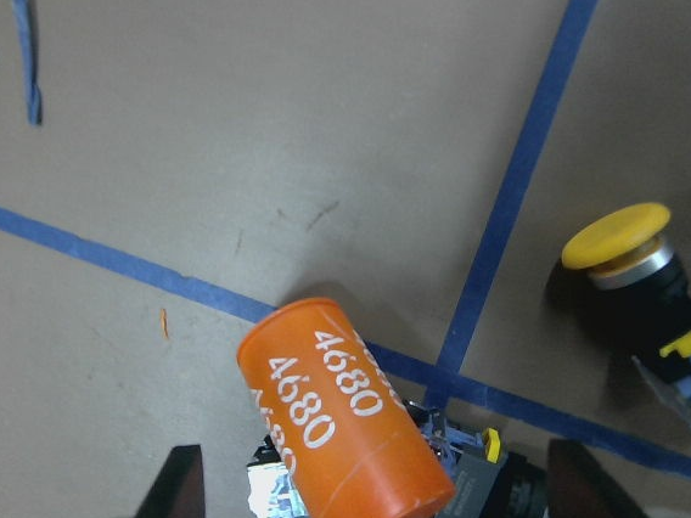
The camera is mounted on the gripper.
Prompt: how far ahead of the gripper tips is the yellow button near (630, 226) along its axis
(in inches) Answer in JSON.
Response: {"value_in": 1.5}

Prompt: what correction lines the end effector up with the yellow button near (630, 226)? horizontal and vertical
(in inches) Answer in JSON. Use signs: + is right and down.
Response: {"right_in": 3.5, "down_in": -2.5}

